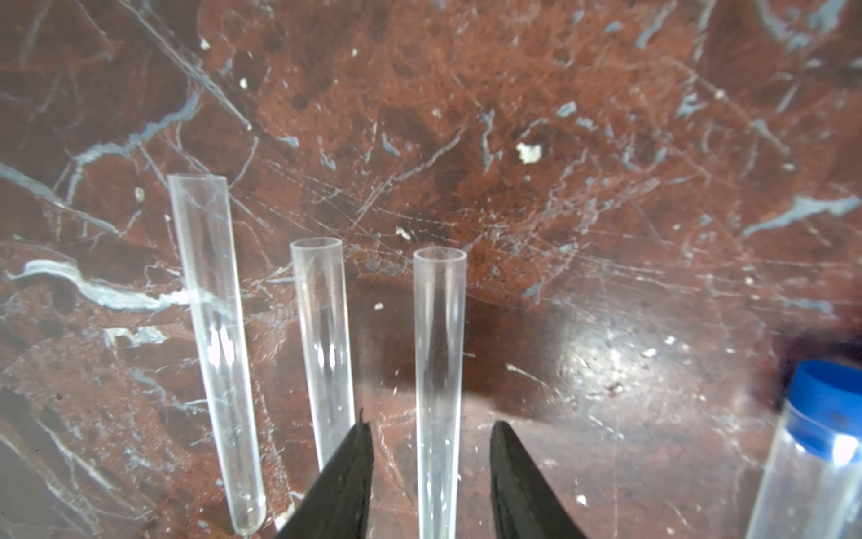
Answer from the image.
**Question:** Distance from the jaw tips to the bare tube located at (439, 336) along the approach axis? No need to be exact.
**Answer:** The bare tube: 19 millimetres.

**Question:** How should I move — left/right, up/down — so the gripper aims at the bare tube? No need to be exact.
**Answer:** 3 millimetres to the right and 23 millimetres up.

